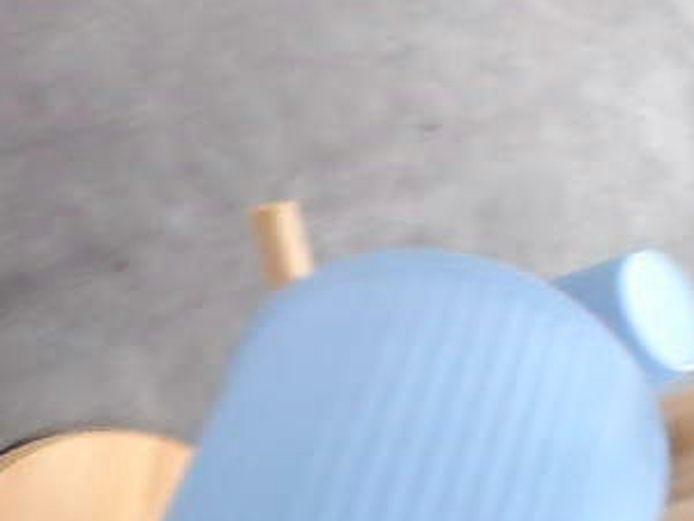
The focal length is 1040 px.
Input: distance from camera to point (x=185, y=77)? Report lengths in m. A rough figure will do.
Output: 0.49 m.
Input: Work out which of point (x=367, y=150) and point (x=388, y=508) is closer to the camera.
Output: Point (x=388, y=508).
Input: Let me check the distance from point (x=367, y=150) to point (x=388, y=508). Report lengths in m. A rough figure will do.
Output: 0.44 m.
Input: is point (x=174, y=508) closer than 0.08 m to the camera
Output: No.
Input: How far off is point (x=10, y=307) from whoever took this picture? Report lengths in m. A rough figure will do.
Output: 0.39 m.
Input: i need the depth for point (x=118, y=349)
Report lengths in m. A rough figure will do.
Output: 0.40 m.
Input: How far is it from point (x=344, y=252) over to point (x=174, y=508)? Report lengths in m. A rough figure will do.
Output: 0.38 m.
